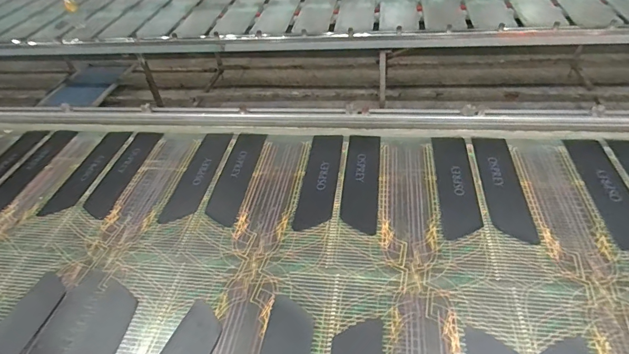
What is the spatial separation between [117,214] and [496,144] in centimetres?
116.0

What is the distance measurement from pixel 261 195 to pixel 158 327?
436 millimetres

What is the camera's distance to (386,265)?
94.5 cm

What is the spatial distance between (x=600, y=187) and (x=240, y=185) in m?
1.005

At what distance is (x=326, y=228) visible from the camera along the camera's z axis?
1.042 meters

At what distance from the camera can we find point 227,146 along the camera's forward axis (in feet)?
4.360

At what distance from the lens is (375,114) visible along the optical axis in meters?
1.402

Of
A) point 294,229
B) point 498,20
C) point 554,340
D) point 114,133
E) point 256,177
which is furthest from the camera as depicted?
point 498,20

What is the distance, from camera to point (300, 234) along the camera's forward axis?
1.034m

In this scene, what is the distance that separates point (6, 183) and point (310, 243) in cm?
101.2

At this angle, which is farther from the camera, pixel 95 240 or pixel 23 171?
pixel 23 171

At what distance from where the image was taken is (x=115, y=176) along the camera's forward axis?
127.9 centimetres

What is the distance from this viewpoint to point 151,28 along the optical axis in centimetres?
237.6

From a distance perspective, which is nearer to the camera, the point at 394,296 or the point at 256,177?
the point at 394,296

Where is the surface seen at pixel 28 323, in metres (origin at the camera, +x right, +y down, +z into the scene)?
(-0.655, 0.336, 0.906)

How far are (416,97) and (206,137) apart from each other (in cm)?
176.4

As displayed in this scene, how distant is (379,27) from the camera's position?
80.91 inches

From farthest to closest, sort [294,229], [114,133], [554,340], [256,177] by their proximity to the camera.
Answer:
[114,133]
[256,177]
[294,229]
[554,340]

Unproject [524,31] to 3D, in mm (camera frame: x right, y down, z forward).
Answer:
(981, -679, 1842)

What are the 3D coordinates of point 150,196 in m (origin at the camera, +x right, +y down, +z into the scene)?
(-0.492, 0.059, 1.185)

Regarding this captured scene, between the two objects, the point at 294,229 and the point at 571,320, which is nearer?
the point at 571,320

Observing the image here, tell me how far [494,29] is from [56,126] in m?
1.910

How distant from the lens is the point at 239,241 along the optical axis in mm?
1032
